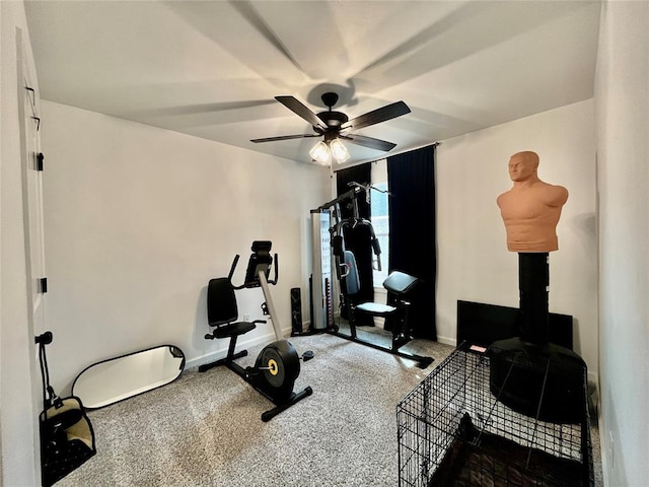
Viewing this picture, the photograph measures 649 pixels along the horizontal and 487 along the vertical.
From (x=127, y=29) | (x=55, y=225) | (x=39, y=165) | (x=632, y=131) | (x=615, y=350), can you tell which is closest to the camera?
(x=632, y=131)

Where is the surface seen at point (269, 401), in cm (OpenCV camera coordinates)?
(-48, 137, 234)

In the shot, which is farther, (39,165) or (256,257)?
(256,257)

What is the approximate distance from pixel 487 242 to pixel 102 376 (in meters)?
4.09

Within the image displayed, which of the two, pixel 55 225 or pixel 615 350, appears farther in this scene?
pixel 55 225

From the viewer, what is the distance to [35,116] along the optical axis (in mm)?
1779

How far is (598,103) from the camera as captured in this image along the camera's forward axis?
1898mm

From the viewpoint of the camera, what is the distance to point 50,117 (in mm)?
2211

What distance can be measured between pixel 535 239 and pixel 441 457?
1647 mm

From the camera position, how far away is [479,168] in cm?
310

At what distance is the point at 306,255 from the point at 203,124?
7.37ft

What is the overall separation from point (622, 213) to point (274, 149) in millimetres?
3329

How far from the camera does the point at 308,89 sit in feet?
7.05

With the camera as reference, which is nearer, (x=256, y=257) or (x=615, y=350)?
(x=615, y=350)

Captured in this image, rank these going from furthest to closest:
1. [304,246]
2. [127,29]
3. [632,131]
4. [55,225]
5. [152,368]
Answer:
1. [304,246]
2. [152,368]
3. [55,225]
4. [127,29]
5. [632,131]

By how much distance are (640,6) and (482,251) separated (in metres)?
2.73

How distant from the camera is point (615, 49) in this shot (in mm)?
1055

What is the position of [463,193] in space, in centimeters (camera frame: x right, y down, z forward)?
(167, -60, 323)

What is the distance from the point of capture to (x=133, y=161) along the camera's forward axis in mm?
2643

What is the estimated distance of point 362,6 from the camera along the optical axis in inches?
53.7

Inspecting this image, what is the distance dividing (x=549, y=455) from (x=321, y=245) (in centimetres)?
301

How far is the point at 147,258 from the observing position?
2742mm

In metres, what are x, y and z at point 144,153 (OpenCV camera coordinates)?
(-1.82, -0.90, 2.71)
